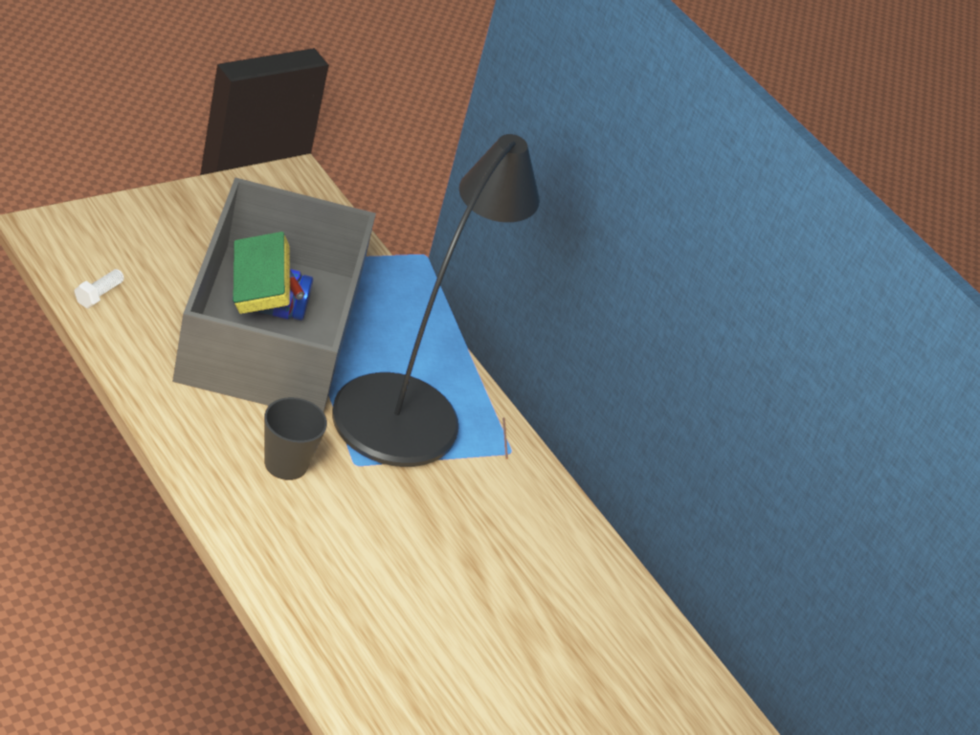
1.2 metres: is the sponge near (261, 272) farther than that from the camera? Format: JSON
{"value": true}
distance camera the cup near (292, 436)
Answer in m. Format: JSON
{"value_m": 2.49}
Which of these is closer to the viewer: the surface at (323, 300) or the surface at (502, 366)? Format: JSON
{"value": "surface at (323, 300)"}
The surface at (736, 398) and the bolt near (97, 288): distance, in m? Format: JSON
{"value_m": 0.89}
